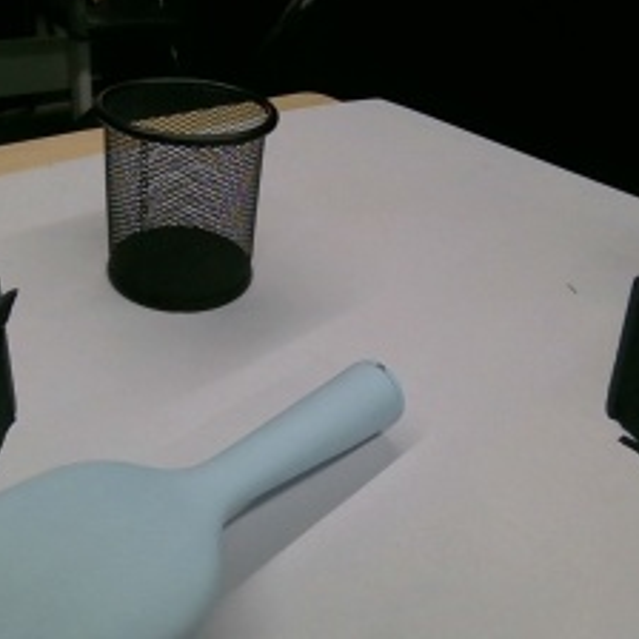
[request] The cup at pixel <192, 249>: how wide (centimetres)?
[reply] 8 cm
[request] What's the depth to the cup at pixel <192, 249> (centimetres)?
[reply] 31 cm
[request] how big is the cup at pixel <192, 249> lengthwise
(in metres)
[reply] 0.13 m
